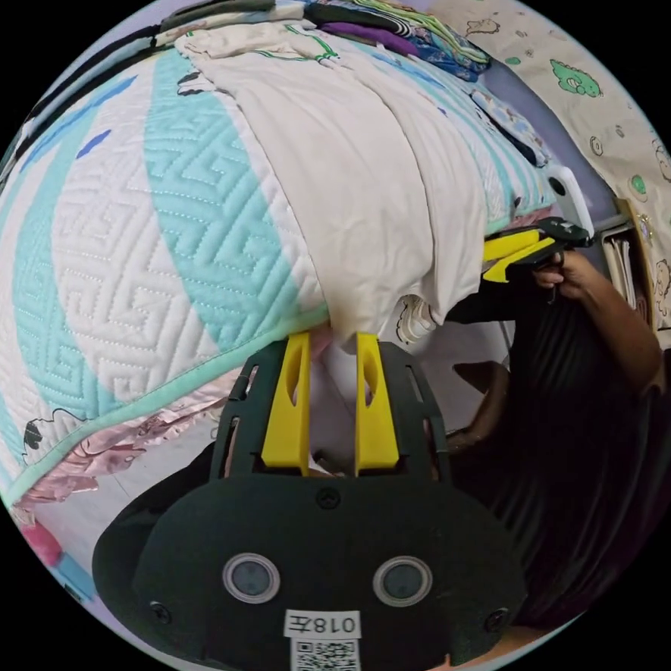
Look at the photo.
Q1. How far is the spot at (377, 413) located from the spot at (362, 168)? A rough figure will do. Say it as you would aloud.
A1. nineteen centimetres

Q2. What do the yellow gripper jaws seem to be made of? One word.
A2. Plastic

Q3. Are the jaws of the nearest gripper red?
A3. No, the jaws of the nearest gripper are yellow.

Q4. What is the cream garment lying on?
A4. It is lying on a bed with a quilted, striped cover.

